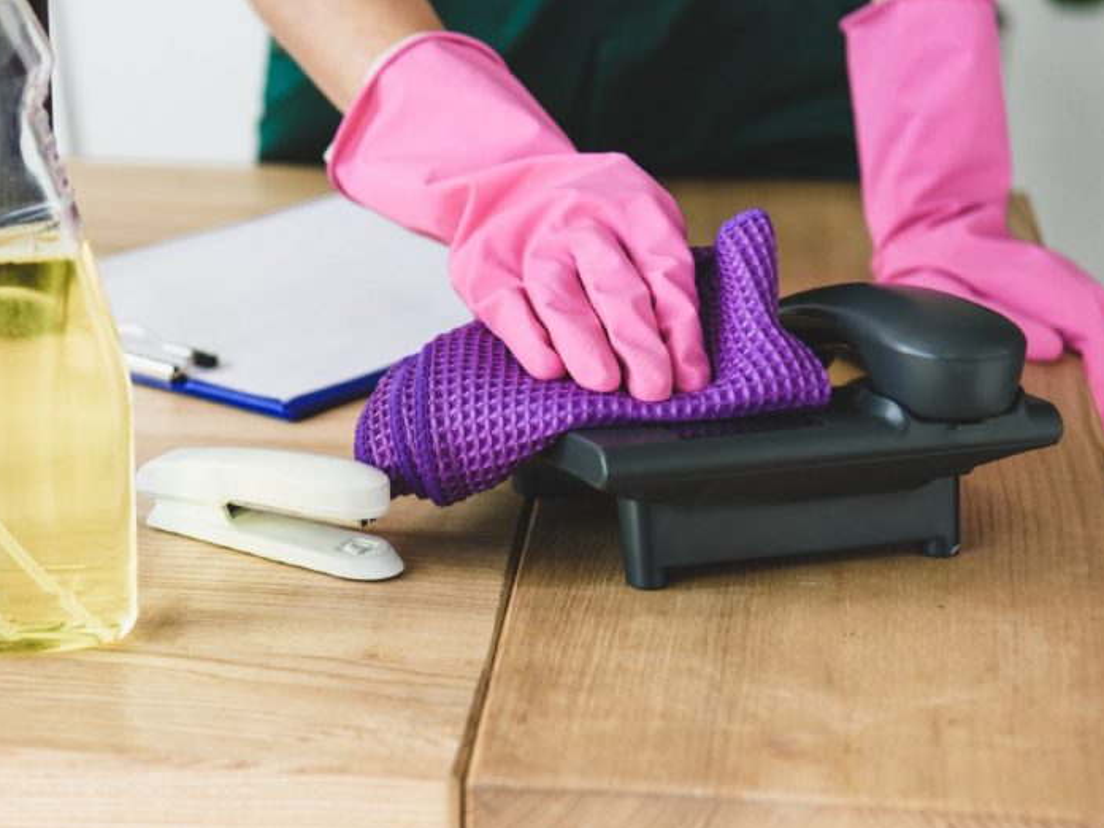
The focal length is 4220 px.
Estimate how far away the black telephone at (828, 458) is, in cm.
160.3
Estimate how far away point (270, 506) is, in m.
1.617
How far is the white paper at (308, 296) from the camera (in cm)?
189.5
